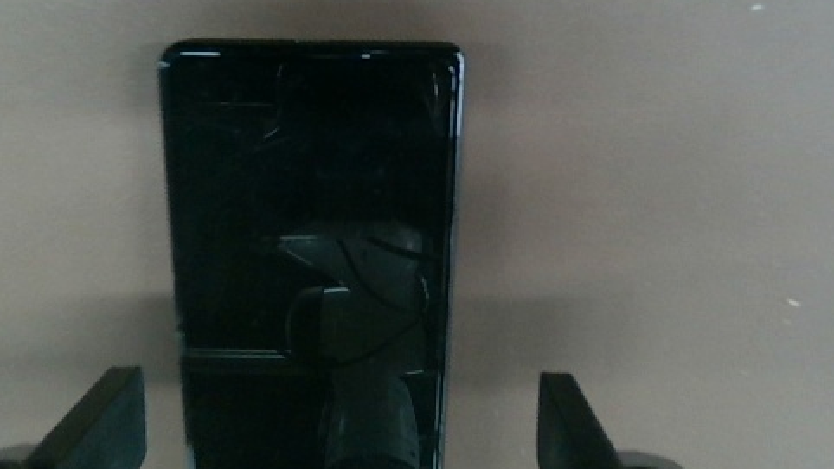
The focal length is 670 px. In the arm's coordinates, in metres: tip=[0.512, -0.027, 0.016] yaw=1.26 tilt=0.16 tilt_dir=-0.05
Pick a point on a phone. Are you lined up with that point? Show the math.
Phone: pixel (312, 149)
Going straight down, the gripper lands at: (347, 388)
Gap right in the image ≈ -0.005 m
Gap up in the image ≈ 0.062 m
Image right, in the arm's axes = (cos(yaw), sin(yaw)) = (cos(1.26), sin(1.26)) = (0.306, 0.952)
Image up, in the arm's axes = (-sin(yaw), cos(yaw)) = (-0.952, 0.306)
Move = gap right × image right + gap up × image up = -0.005 × (0.306, 0.952) + 0.062 × (-0.952, 0.306) = (-0.061, 0.014) m
Goal = tip + move = (0.512, -0.027) + (-0.061, 0.014) = (0.451, -0.013) m
Length of the move = √((-0.061)² + 0.014²) = 0.063 m
Lined up (within 0.02 m)? 0.063 ≥ 0.02, so no
